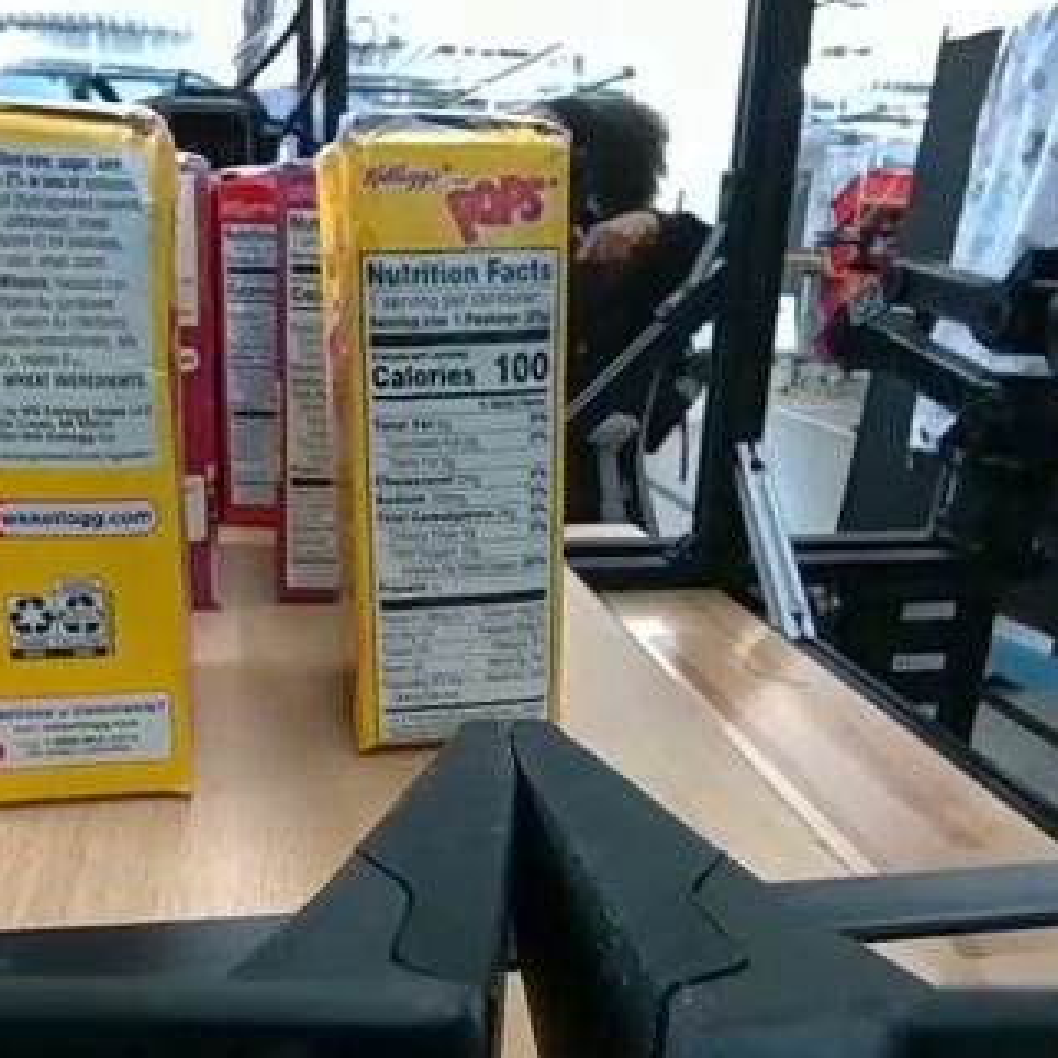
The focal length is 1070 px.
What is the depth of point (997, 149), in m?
3.283
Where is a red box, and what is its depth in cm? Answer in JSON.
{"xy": [248, 186], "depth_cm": 35.9}
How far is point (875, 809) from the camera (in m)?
0.507
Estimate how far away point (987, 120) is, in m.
3.327
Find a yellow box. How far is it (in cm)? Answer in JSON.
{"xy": [34, 186], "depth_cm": 16.7}
